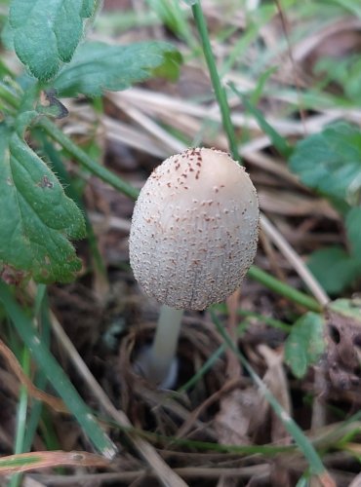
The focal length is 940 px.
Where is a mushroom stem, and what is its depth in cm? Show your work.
Location: (162, 350)
Edge pixels: (154, 384), (172, 308)
Apparent span = √((172 - 154)² + (384 - 308)²) = 78 px
Actual span ≈ 1.8 cm
Depth = focal length · actual span / apparent span = 940 · 1.8 / 78 = 21.7 cm
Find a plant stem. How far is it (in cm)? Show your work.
Location: (87, 159)
Edge pixels: (39, 121), (136, 198)
Apparent span = √((136 - 39)² + (198 - 121)²) = 124 px
Actual span ≈ 2.7 cm
Depth = focal length · actual span / apparent span = 940 · 2.7 / 124 = 20.5 cm
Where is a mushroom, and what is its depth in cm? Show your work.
Location: (191, 242)
Edge pixels: (154, 382), (215, 150)
Apparent span = √((215 - 154)² + (382 - 150)²) = 240 px
Actual span ≈ 4.5 cm
Depth = focal length · actual span / apparent span = 940 · 4.5 / 240 = 17.6 cm
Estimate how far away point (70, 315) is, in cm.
22.7
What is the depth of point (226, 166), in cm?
17.6
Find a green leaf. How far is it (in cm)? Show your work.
Location: (111, 66)
Edge pixels: (55, 81), (176, 51)
Apparent span = √((176 - 55)² + (81 - 51)²) = 125 px
Actual span ≈ 2.7 cm
Depth = focal length · actual span / apparent span = 940 · 2.7 / 125 = 20.3 cm
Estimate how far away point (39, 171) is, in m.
0.186
